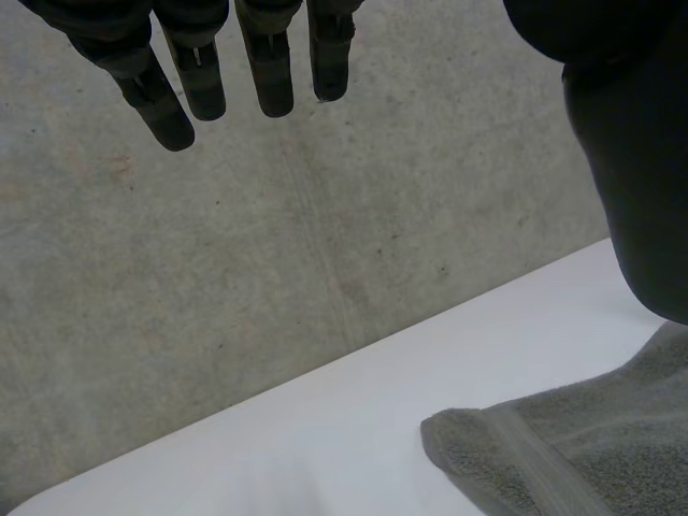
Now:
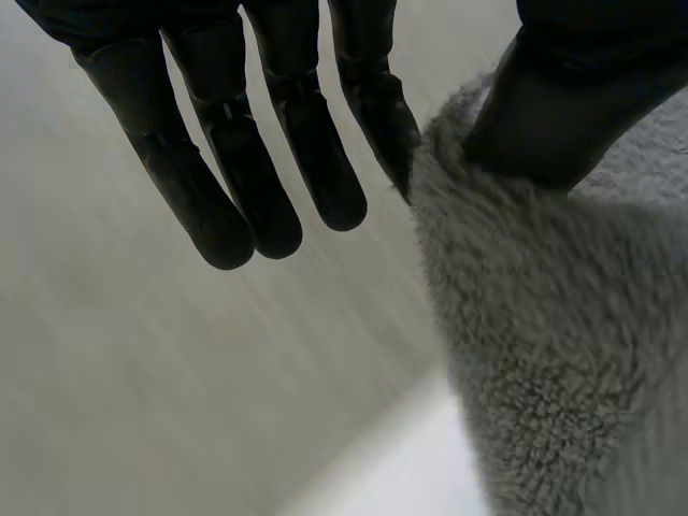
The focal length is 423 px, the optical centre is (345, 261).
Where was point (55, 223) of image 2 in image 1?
[111, 133]
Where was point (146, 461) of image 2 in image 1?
[136, 334]
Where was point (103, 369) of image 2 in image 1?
[121, 256]
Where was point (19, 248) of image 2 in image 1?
[81, 147]
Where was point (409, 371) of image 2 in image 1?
[364, 331]
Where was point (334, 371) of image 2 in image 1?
[301, 311]
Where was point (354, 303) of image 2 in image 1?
[332, 262]
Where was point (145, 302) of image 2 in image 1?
[164, 214]
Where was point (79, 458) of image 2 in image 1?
[88, 316]
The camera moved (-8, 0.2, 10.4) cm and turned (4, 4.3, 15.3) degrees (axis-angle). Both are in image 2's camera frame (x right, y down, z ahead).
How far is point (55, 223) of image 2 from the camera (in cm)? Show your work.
Match in image 1: (111, 133)
Lens distortion: small
Without the rotation = (111, 133) rotated by (-4, -4.3, -15.3) degrees = (49, 231)
Disparity in y = 231 - 223 = 8 px, too small to triangulate
Estimated depth: about 47.9 cm
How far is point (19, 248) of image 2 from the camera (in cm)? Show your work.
Match in image 1: (81, 147)
Lens distortion: small
Without the rotation = (81, 147) rotated by (-4, -4.3, -15.3) degrees = (20, 253)
Disparity in y = 253 - 248 = 5 px, too small to triangulate
Estimated depth: about 46.3 cm
